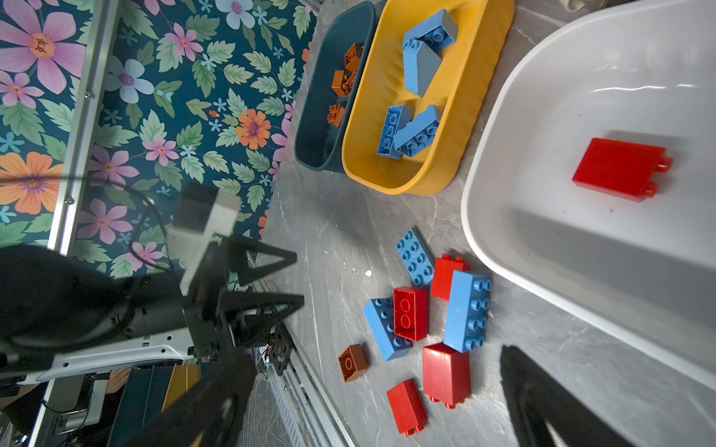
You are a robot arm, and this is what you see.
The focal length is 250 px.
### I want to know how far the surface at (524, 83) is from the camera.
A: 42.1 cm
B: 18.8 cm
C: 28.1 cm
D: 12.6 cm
B

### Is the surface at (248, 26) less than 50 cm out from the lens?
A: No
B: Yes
A

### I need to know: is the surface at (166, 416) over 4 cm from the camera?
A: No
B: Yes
B

